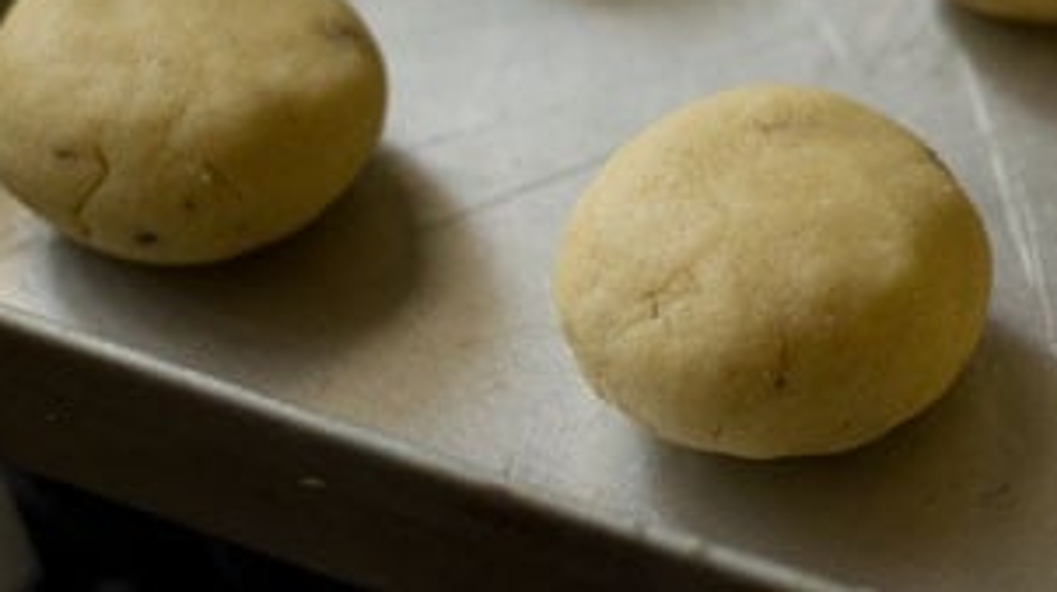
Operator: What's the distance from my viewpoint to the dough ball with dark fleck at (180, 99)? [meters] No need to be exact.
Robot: 0.53
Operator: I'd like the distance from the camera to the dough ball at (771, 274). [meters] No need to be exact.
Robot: 0.51
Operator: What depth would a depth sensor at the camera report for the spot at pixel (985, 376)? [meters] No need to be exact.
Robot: 0.53
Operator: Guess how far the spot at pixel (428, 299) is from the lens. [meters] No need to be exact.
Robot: 0.54
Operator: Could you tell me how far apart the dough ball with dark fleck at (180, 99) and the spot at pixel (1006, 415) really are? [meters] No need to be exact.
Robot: 0.09
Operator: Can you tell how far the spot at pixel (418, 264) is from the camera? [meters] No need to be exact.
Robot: 0.54
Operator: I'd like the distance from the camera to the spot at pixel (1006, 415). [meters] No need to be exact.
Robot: 0.53
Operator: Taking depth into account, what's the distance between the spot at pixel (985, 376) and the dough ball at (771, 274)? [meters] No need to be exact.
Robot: 0.03
